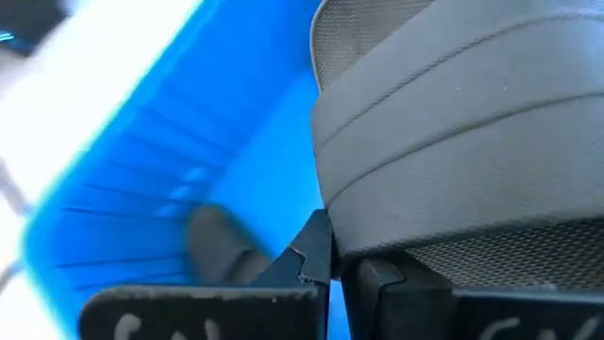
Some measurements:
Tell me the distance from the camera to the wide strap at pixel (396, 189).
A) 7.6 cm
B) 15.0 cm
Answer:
A)
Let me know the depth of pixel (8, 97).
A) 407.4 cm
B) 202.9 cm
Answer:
B)
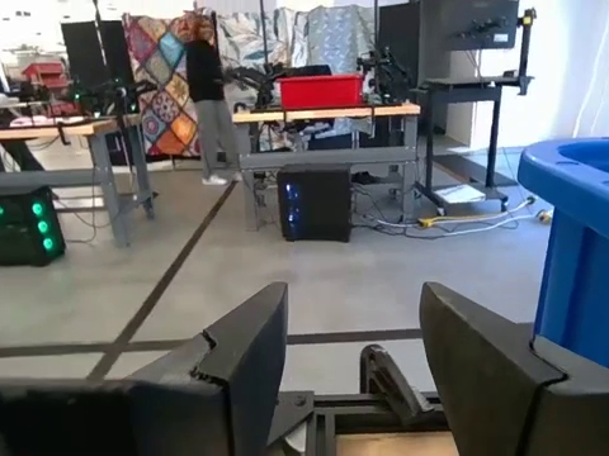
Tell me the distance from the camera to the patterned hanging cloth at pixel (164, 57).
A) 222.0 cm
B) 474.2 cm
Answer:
B)
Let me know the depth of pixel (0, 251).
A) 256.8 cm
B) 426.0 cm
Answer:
A)
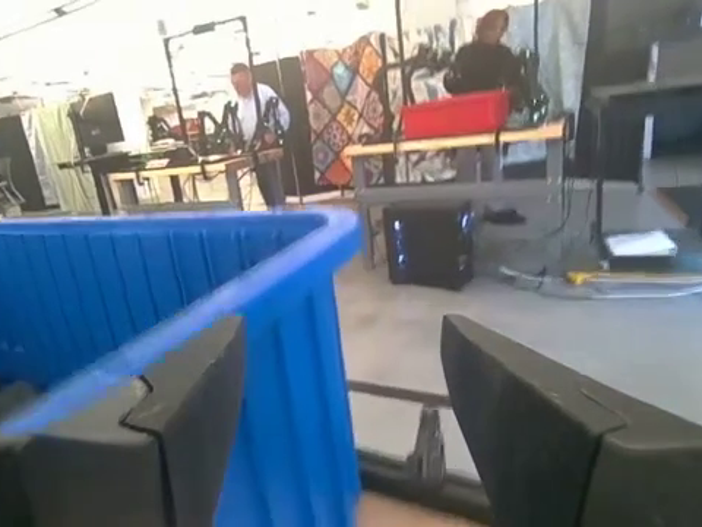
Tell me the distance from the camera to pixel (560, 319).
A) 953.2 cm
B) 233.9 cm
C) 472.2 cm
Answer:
B)
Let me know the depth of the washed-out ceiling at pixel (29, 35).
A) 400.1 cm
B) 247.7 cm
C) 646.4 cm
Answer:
A)
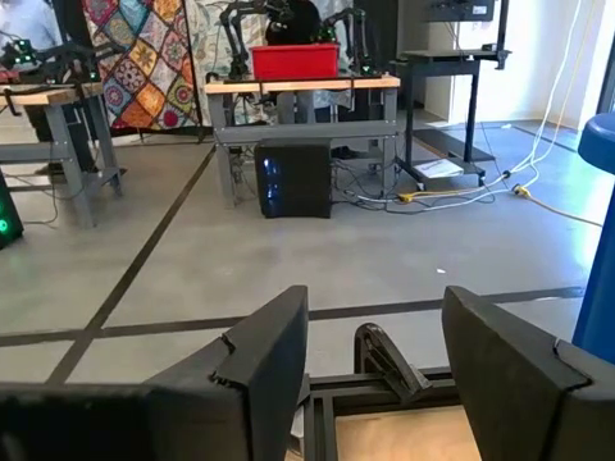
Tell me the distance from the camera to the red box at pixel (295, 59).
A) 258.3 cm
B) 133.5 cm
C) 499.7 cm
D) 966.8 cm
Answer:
A)
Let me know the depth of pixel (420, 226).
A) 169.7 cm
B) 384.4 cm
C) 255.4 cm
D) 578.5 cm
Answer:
C)
